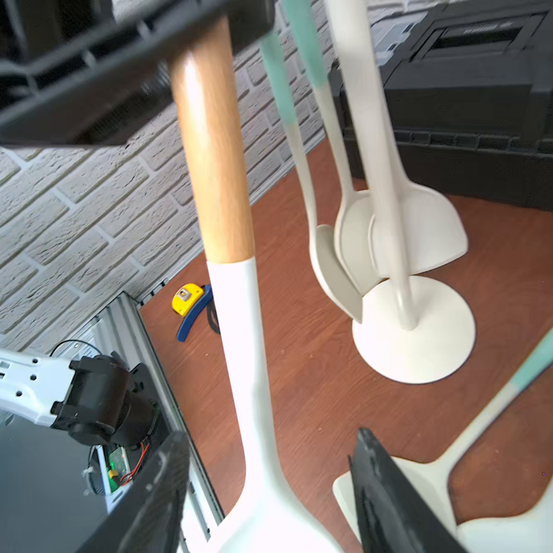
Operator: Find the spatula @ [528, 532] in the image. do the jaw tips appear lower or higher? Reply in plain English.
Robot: The jaw tips are higher in the image.
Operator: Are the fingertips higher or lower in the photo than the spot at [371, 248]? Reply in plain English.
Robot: The fingertips are lower in the photo.
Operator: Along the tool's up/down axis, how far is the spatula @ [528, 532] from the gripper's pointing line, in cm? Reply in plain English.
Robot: Seen from the wrist camera, the spatula @ [528, 532] sits off the gripper axis vertically, at 19.8 cm down.
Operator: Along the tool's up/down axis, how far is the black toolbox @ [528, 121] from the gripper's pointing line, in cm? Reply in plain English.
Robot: Seen from the wrist camera, the black toolbox sits off the gripper axis vertically, at 7.4 cm up.
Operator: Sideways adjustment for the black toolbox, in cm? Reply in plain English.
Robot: The TCP must translate sideways to align with the black toolbox, by 27.1 cm to the right.
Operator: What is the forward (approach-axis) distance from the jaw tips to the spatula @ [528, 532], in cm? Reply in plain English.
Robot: Depth-wise, along the approach, the spatula @ [528, 532] lies in front of the fingers by 7.5 cm.
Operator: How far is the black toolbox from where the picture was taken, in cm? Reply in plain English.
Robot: The black toolbox is at a depth of 33.0 cm.
